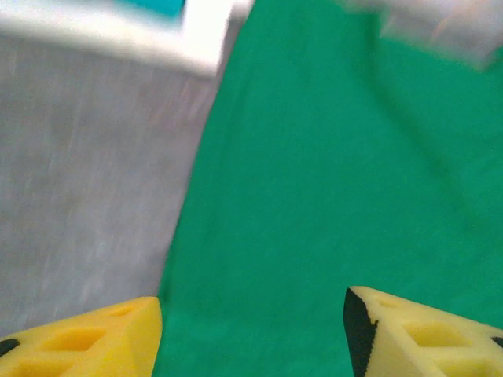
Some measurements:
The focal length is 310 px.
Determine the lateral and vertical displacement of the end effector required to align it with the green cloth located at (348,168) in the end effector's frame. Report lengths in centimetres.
right: 9.5, down: 4.3
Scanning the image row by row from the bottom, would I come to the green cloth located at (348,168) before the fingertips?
no
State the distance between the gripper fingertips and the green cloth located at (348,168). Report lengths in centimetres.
24.1
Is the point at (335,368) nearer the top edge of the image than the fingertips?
no
